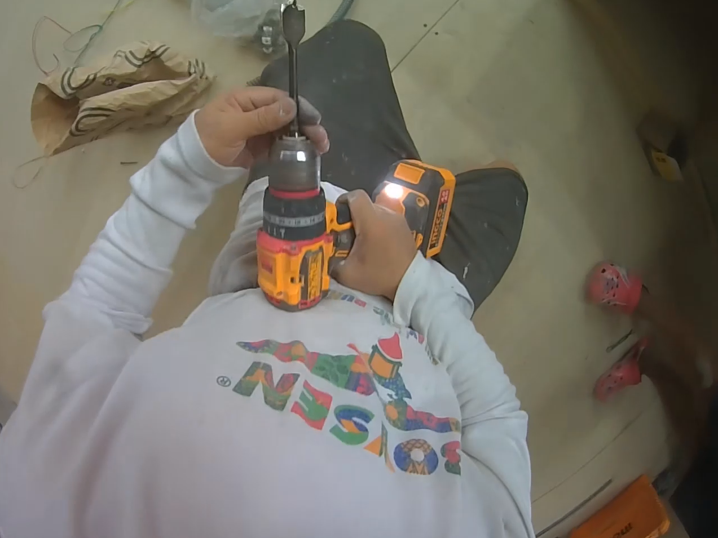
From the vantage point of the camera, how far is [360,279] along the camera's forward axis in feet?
1.13

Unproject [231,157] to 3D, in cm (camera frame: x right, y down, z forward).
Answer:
(-9.5, -8.8, 24.4)

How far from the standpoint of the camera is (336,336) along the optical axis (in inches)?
11.45

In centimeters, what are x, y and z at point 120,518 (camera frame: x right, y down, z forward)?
(-10.5, 12.0, 10.2)

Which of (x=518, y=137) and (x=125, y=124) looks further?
(x=518, y=137)

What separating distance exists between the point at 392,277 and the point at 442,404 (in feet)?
0.44

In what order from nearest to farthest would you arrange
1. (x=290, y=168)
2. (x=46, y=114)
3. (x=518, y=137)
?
(x=290, y=168)
(x=46, y=114)
(x=518, y=137)

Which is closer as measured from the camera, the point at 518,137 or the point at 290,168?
the point at 290,168

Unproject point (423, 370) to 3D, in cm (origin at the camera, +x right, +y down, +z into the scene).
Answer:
(6.7, 9.8, 32.9)

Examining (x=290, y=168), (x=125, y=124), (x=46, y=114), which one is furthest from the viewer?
(x=125, y=124)

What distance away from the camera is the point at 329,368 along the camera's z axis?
0.863 feet

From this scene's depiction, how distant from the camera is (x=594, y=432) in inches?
38.86

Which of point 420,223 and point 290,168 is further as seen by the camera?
point 420,223

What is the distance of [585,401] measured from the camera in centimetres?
89.0

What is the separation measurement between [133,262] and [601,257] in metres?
0.92

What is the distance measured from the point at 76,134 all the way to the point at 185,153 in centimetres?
40.0

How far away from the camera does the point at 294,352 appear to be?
256mm

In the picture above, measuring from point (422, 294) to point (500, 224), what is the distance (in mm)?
260

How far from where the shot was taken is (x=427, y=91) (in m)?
0.61

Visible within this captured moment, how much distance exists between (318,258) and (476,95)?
0.53 meters

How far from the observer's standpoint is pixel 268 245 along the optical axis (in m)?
0.28

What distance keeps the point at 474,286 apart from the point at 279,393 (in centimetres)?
36.0

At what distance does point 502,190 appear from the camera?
20.86 inches
